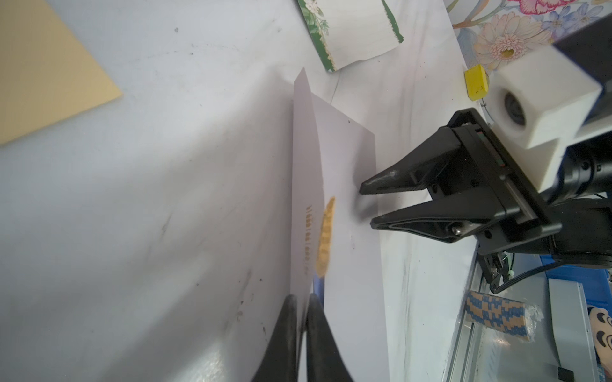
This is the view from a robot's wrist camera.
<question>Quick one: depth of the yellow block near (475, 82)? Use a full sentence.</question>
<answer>The z-distance from the camera to the yellow block near (475, 82) is 18.1 in.</answer>
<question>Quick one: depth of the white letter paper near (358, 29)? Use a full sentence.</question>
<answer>The z-distance from the camera to the white letter paper near (358, 29) is 9.4 in.</answer>
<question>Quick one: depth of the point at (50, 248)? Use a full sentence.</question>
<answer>The z-distance from the camera to the point at (50, 248) is 3.3 in.</answer>
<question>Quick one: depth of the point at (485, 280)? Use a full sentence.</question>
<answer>The z-distance from the camera to the point at (485, 280) is 14.0 in.</answer>
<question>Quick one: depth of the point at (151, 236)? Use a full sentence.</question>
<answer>The z-distance from the camera to the point at (151, 236) is 4.0 in.</answer>
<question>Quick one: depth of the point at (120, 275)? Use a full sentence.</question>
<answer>The z-distance from the camera to the point at (120, 275) is 3.7 in.</answer>
